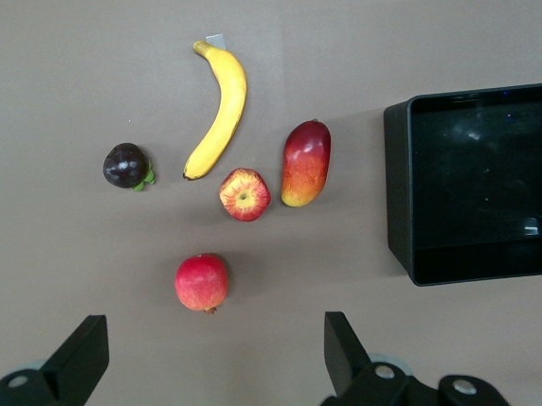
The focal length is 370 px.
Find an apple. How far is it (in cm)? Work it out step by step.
Position in the image: (243, 190)
Opposite edges: (227, 177), (263, 212)
Size in the image = sqrt((263 - 227)^2 + (212 - 177)^2) = 50 px
True size: about 6.7 cm
Distance = focal length * true size / size in the image = 370 * 6.7 / 50 = 49.6 cm
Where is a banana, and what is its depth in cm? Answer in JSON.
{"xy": [226, 69], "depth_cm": 48.8}
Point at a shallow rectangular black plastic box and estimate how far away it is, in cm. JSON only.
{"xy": [462, 152], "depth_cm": 53.6}
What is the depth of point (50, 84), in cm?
51.9
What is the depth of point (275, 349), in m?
0.590
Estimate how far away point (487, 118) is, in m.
0.527
